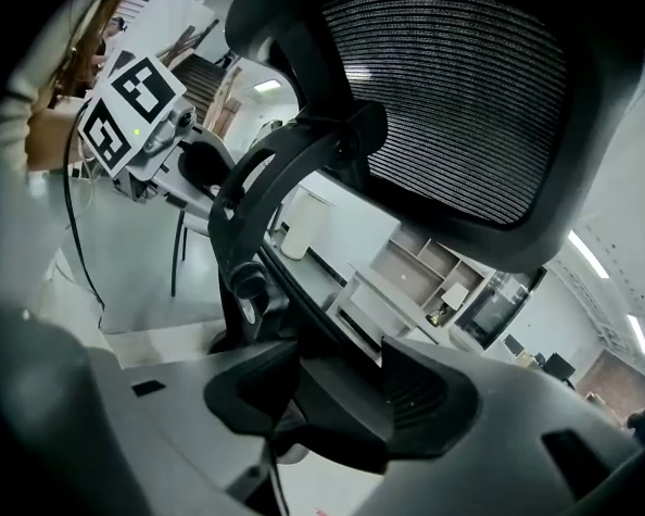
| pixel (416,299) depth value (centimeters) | 133.5 |
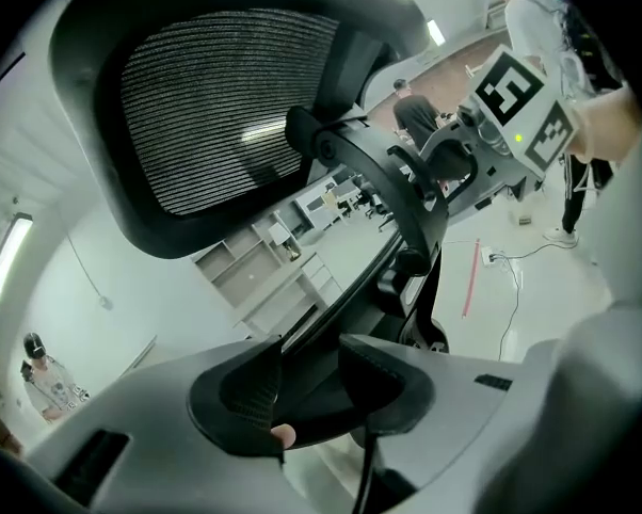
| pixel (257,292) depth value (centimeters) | 136.6 |
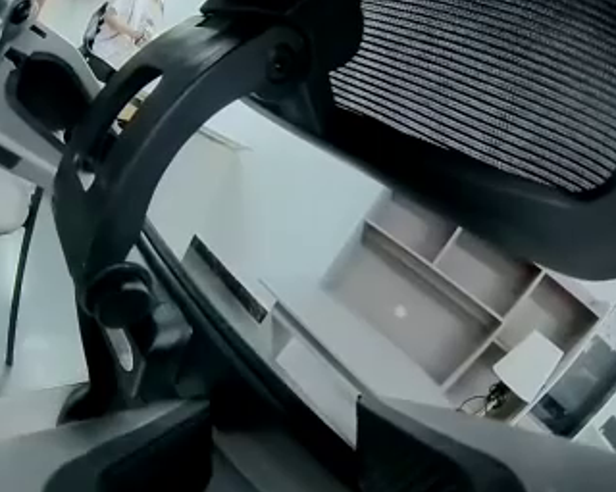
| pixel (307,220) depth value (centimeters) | 125.8 |
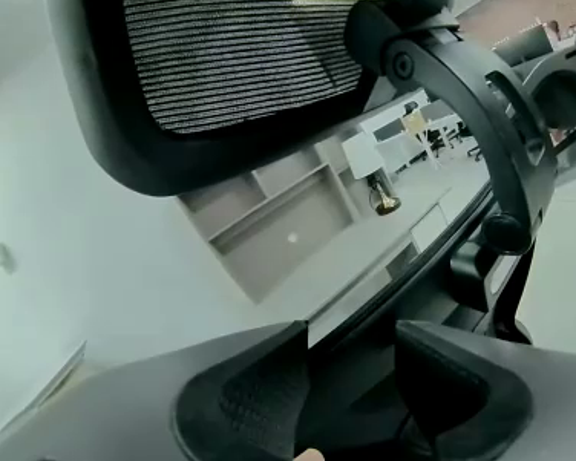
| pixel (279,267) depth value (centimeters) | 110.5 |
